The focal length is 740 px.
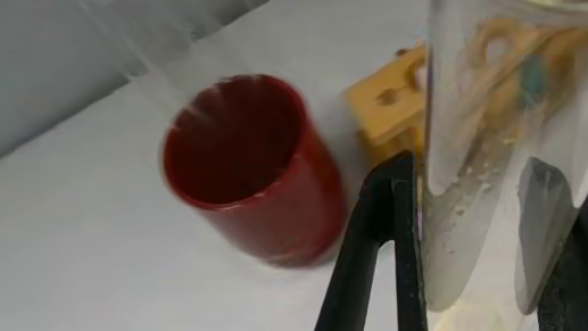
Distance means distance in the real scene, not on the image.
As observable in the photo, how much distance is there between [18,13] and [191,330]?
0.232m

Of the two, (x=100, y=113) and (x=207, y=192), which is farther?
(x=100, y=113)

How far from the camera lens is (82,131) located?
1.839ft

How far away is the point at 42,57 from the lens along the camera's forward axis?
0.533 meters

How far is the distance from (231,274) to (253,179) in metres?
0.068

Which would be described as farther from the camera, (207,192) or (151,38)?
(151,38)

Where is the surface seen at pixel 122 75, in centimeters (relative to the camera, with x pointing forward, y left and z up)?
(56.7, 12.3, 6.5)

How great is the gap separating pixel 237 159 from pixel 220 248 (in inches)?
2.99

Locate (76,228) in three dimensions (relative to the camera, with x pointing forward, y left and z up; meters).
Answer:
(0.515, 0.142, -0.042)

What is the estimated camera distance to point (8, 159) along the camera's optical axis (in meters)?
0.572

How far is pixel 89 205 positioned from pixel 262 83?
18.6cm

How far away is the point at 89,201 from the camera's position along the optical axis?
0.523 m

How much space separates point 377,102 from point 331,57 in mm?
150

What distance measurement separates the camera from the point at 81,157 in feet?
1.795

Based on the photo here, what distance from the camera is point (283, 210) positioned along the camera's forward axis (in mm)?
380

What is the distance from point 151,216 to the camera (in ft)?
1.632

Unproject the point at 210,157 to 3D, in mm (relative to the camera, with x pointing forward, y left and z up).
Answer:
(407, 43, 4)

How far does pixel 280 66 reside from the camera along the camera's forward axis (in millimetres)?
521

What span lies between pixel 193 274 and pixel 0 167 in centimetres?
19.6

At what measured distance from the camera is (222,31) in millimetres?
560
